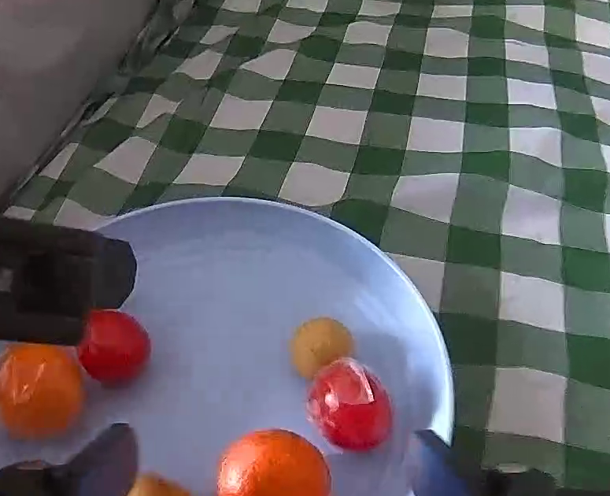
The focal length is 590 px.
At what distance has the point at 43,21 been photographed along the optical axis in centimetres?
34.6

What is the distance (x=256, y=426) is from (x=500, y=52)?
32.7cm

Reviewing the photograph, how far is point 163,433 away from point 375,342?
0.095 meters

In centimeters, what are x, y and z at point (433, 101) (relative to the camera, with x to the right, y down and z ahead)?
(8.4, -9.7, 37.1)

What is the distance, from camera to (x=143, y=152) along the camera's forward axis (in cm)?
35.7

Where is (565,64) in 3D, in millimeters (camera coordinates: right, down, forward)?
(194, -139, 392)

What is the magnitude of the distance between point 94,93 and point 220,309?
24.6 centimetres

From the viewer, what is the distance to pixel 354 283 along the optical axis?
0.806 ft

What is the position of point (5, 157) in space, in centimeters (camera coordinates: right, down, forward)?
(-18.5, -6.0, 32.9)

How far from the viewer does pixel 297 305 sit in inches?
9.83

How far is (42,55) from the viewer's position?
351 millimetres

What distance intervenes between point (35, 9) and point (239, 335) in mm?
263

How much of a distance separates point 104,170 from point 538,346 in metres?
0.268

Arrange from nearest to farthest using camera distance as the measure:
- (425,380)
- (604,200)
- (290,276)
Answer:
(425,380), (290,276), (604,200)

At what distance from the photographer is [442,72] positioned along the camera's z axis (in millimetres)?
392

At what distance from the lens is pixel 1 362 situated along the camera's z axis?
228mm

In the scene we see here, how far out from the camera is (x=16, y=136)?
337 millimetres

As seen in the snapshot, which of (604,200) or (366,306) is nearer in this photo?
(366,306)

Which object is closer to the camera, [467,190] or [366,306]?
[366,306]

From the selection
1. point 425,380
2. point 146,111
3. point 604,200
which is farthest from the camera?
point 146,111

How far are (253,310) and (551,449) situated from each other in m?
0.141

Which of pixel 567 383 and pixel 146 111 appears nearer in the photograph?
pixel 567 383

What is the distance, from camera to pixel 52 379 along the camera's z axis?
8.61 inches
